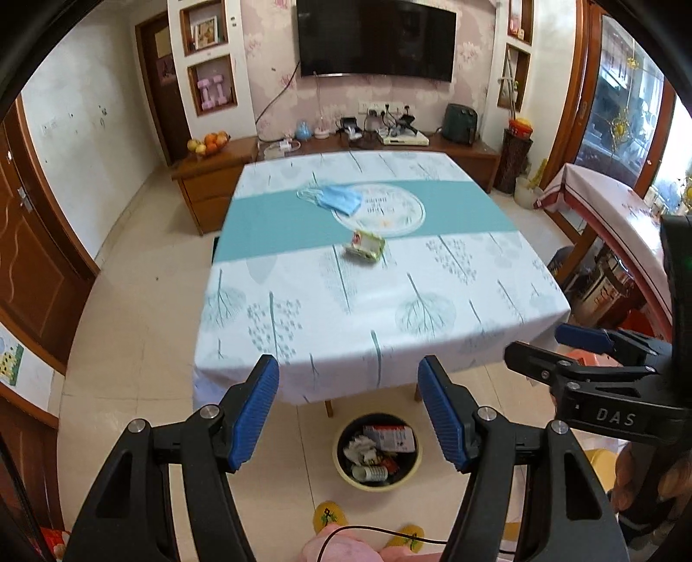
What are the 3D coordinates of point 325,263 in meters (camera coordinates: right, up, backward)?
(-0.032, 0.047, -0.440)

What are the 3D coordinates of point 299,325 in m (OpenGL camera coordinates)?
(-0.063, -0.046, -0.367)

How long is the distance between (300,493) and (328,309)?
73.3 centimetres

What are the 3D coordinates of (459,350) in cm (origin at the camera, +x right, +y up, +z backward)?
(17.3, -8.8, -37.4)

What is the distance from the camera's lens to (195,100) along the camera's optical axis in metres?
1.14

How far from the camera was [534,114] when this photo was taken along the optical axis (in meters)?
1.41

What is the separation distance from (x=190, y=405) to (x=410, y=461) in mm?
853

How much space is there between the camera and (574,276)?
991 millimetres

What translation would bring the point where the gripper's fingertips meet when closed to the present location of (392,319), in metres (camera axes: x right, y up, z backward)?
(0.066, -0.004, -0.240)

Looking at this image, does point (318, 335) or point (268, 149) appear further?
point (268, 149)

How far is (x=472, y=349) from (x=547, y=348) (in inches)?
9.33

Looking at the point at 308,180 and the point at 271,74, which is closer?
the point at 308,180

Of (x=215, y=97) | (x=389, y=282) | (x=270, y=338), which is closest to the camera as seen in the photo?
(x=270, y=338)

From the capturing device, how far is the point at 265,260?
44.8 centimetres

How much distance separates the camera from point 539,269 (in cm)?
42.9

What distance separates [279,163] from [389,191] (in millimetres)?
351

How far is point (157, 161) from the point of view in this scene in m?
2.30

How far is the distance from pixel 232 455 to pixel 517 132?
226.5 centimetres

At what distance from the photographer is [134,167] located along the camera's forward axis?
1857 mm

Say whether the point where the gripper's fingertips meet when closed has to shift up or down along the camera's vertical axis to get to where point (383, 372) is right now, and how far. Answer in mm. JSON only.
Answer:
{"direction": "down", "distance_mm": 87}

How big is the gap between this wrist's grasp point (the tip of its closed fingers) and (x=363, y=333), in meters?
0.23

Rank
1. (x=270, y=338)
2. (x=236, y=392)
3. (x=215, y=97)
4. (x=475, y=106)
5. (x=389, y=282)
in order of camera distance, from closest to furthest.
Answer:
(x=236, y=392) < (x=270, y=338) < (x=389, y=282) < (x=215, y=97) < (x=475, y=106)

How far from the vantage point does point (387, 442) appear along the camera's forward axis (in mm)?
670

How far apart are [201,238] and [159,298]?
0.49 m

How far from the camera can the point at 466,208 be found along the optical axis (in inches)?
21.73

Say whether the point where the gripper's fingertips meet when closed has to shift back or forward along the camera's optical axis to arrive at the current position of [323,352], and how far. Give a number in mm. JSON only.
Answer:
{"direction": "forward", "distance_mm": 211}

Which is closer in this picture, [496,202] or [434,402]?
[434,402]
